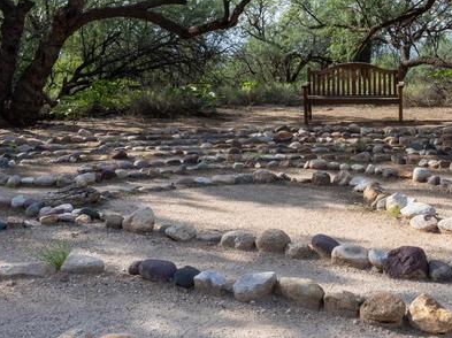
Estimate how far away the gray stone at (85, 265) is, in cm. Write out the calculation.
Edge pixels: (61, 265), (105, 267)
Physical size ≈ 21.6 cm
Size in the image = sqrt((105 - 61)^2 + (267 - 265)^2) = 44 px
Focal length ≈ 630 px
Depth = focal length * physical size / size in the image = 630 * 21.6 / 44 = 309.3 cm
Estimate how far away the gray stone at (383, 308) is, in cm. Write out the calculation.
Edge pixels: (359, 308), (407, 308)
Physical size ≈ 18.5 cm
Size in the image = 407 - 359 = 48 px
Depth = focal length * physical size / size in the image = 630 * 18.5 / 48 = 242.8 cm
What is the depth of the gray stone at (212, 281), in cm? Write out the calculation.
Edge pixels: (193, 278), (230, 287)
Physical size ≈ 17.0 cm
Size in the image = sqrt((230 - 193)^2 + (287 - 278)^2) = 38 px
Depth = focal length * physical size / size in the image = 630 * 17.0 / 38 = 281.8 cm
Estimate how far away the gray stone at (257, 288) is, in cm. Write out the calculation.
Edge pixels: (232, 288), (275, 285)
Physical size ≈ 18.8 cm
Size in the image = sqrt((275 - 232)^2 + (288 - 285)^2) = 43 px
Depth = focal length * physical size / size in the image = 630 * 18.8 / 43 = 275.4 cm
